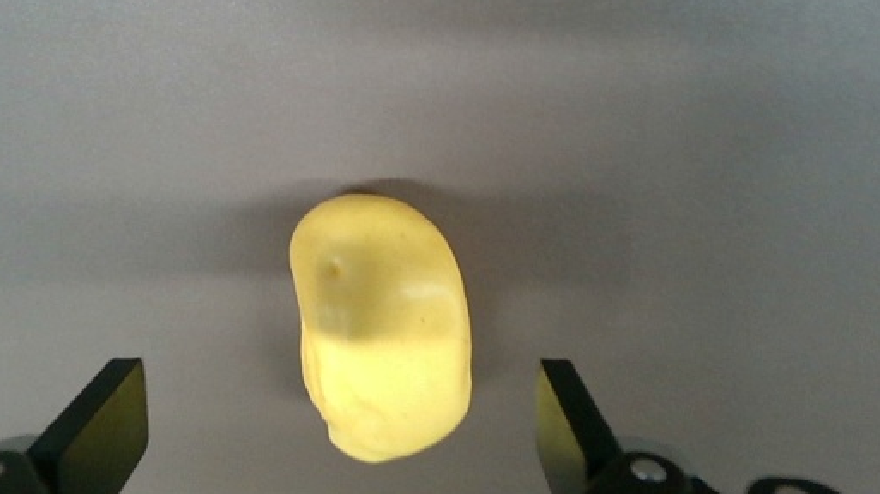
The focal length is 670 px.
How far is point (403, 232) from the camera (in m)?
0.197
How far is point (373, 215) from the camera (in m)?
0.197
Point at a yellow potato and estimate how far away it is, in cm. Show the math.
Position in the image: (381, 297)
Edges: (368, 193), (398, 456)
Size in the image = sqrt((398 - 368)**2 + (456 - 193)**2) = 265 px
Actual size ~ 8.1 cm
Distance from the camera = focal length * actual size / size in the image = 670 * 8.1 / 265 = 20.5 cm
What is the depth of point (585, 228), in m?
0.226
